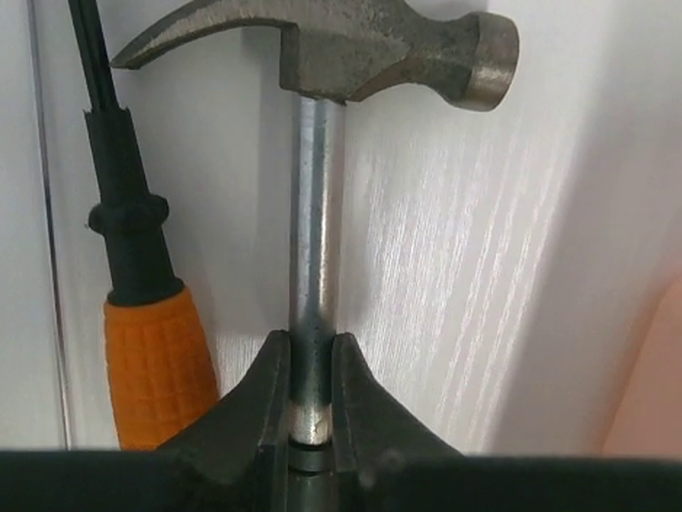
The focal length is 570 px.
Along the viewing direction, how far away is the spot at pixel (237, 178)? 13.5 centimetres
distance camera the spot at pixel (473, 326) 15.7 centimetres
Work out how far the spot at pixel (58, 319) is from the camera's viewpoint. 14.1 centimetres
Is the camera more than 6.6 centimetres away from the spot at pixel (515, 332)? Yes
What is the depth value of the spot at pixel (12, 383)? 14.5 centimetres
